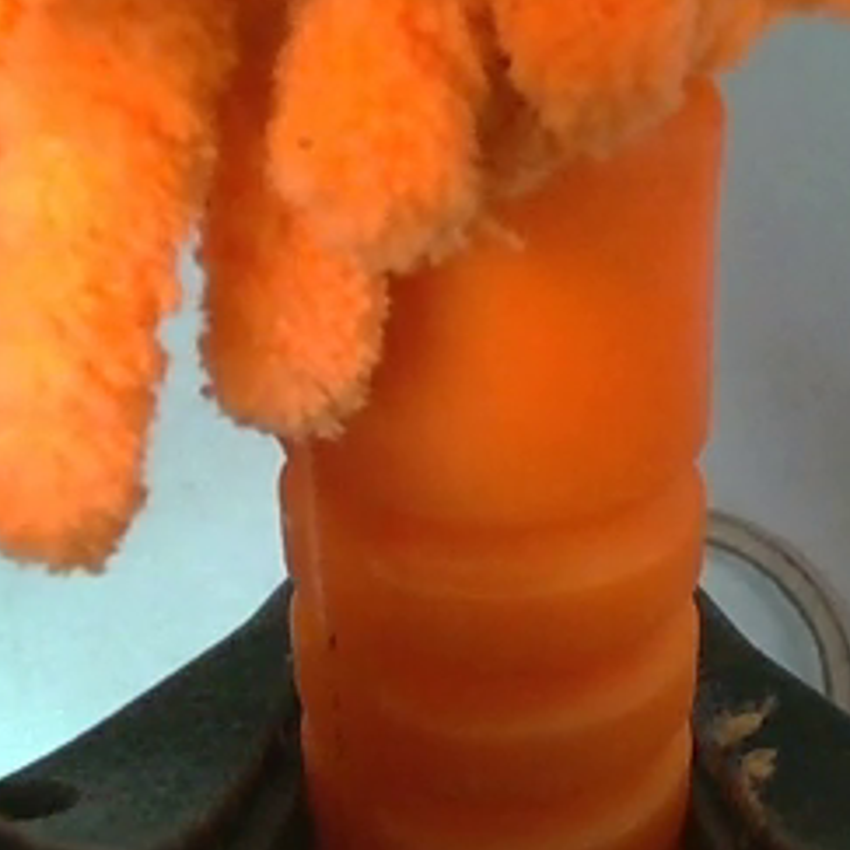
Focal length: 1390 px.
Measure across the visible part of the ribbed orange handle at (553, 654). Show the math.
Actual size ≈ 2.4 cm
Endpoints: (299, 644), (694, 660)
Size in the image = √((694 − 299)² + (660 − 644)²) = 395 px
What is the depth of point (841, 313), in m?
0.381
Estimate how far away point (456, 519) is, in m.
0.075
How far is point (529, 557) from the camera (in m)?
0.076
